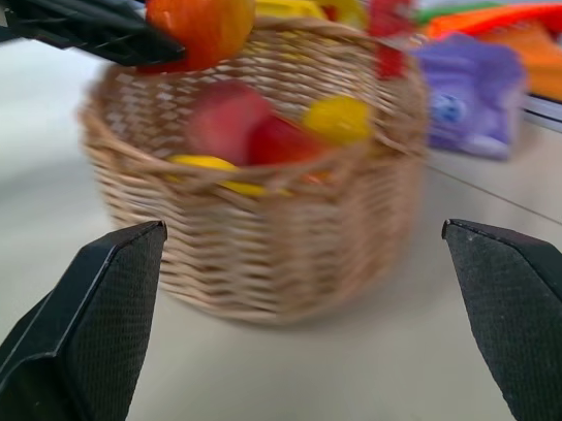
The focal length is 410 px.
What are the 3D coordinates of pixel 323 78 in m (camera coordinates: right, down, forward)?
(0.032, -0.098, 0.306)

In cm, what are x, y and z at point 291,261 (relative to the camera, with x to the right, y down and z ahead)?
(0.5, 2.2, 17.6)

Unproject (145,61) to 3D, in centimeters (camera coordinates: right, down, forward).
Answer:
(-6.6, -7.2, 19.5)

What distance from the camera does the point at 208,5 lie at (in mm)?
190

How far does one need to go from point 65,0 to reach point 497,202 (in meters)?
0.295

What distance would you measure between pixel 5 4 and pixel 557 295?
0.759 ft

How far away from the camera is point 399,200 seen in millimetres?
195

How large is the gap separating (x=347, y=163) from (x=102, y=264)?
0.111 m

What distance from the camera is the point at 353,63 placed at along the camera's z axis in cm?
28.0

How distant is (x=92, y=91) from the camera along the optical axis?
8.91 inches

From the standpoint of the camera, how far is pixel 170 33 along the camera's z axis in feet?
0.625

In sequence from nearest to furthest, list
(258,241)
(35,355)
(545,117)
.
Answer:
(35,355) → (258,241) → (545,117)

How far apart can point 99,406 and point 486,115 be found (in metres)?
0.355

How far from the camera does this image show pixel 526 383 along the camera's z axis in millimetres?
71

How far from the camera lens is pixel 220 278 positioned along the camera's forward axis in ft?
0.607

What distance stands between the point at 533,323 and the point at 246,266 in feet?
0.401

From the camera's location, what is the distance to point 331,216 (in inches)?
6.53

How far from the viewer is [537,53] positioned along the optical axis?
1.213 ft

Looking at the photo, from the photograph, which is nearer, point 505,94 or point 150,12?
point 150,12

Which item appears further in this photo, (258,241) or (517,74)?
(517,74)

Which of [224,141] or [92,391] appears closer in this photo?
[92,391]

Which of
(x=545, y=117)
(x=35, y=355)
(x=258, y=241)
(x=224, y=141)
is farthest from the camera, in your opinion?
(x=545, y=117)

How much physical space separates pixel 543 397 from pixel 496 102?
1.064 ft
